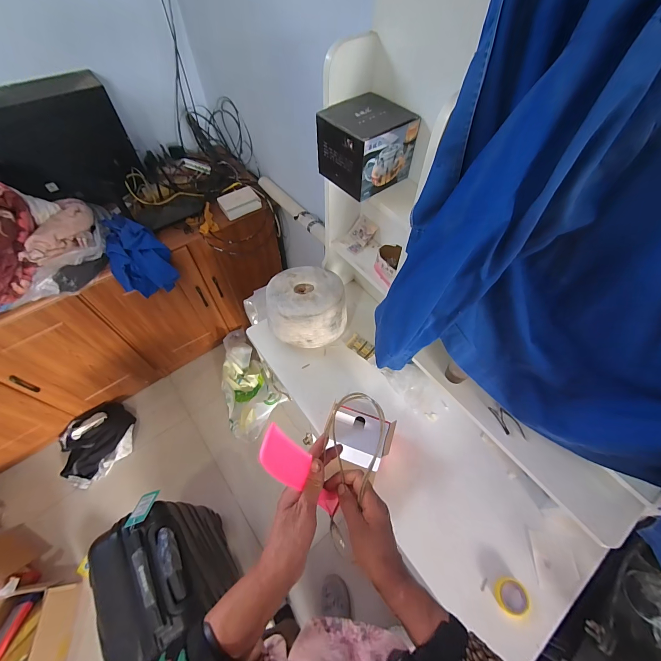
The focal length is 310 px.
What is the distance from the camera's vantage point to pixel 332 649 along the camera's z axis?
428mm

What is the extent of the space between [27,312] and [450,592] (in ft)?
4.331

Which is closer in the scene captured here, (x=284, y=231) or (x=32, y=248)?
(x=32, y=248)

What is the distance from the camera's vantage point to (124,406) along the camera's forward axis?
4.648ft

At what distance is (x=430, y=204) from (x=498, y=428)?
18.25 inches

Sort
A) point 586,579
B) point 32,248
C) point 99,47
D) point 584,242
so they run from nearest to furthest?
point 584,242, point 586,579, point 32,248, point 99,47

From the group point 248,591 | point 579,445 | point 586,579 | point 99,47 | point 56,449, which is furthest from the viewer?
point 56,449

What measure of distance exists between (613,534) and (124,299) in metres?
1.435

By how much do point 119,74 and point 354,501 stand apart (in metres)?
1.646

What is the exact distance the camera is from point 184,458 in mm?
1477

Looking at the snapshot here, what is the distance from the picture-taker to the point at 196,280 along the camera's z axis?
1247 mm

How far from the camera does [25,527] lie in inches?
47.92

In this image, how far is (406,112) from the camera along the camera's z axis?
51.9 cm

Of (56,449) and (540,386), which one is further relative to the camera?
(56,449)

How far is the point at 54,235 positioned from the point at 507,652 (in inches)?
55.93

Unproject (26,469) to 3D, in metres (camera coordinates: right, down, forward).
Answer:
(-1.269, 0.580, 1.289)

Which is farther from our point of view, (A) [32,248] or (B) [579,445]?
(A) [32,248]

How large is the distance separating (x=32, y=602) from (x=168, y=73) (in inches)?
76.30

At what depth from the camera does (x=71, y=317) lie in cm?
104.7

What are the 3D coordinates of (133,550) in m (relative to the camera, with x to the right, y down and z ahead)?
(-0.487, 0.543, 0.768)

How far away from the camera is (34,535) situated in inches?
47.74

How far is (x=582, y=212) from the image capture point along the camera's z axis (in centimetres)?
36.9

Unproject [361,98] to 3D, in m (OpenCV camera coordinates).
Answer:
(0.054, -0.418, 0.553)
